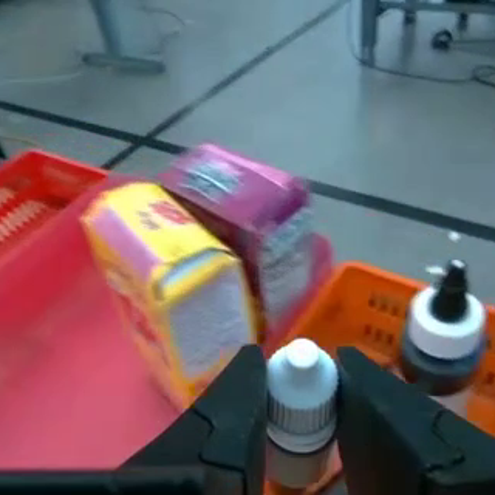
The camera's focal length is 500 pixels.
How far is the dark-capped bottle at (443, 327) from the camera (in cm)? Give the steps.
Physical size: about 2.9 cm
Edges: (406, 323), (484, 332)
Apparent size = sqrt((484 - 406)^2 + (332 - 323)^2) = 79 px
Depth = focal length * physical size / apparent size = 500 * 2.9 / 79 = 18.4 cm
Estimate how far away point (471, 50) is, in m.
2.512
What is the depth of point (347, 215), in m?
1.730
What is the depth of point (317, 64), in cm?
265.5
